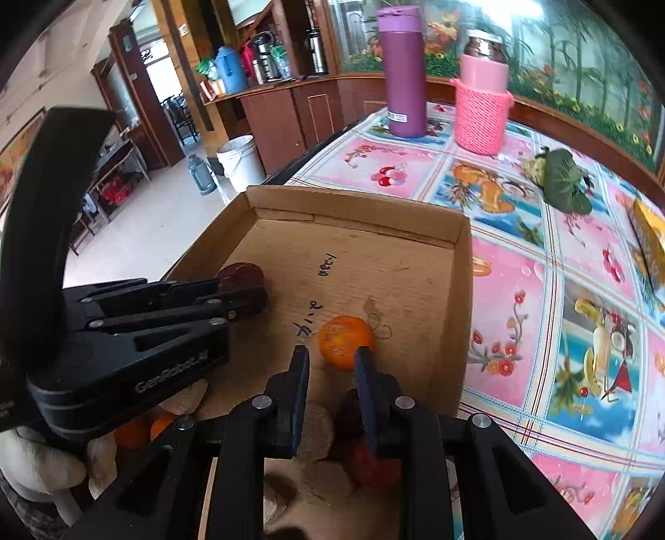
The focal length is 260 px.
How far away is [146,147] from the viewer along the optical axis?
2522 mm

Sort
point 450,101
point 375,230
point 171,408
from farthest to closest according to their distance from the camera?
point 450,101
point 375,230
point 171,408

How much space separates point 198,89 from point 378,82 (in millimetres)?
1426

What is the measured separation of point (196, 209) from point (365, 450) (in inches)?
83.27

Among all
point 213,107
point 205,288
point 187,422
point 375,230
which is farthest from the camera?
point 213,107

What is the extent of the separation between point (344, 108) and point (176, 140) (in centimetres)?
284.1

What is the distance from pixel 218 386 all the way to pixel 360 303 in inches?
4.44

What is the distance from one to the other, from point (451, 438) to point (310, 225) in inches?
7.95

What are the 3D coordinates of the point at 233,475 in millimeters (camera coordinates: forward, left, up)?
(47, 23, -46)

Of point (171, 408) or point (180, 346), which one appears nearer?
point (180, 346)

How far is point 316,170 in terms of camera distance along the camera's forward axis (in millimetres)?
293

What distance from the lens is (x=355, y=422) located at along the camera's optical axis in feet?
0.366

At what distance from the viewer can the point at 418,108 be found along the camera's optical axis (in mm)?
289

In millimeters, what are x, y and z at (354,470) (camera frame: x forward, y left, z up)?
(96, -12, -85)

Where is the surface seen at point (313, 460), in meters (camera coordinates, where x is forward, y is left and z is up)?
(0.102, 0.007, -0.084)

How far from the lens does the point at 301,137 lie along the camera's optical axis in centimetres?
125.9

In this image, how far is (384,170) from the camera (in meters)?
0.275

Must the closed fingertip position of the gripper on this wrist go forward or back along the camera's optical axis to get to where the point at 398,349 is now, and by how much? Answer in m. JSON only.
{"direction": "forward", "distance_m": 0.020}

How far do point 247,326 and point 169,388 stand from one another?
111 millimetres

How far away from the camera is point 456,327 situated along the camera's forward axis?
0.429ft

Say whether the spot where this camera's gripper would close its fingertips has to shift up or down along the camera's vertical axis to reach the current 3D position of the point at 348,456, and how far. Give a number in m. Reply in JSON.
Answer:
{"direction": "down", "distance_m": 0.044}

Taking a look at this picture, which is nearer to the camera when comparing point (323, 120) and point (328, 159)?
point (328, 159)

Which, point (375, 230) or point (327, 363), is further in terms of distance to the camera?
point (375, 230)

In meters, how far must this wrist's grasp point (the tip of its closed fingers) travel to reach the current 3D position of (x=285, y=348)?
0.043

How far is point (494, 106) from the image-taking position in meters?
0.211

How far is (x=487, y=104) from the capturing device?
212mm

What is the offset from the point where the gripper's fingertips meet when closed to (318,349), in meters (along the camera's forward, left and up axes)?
(0.027, 0.007, -0.003)
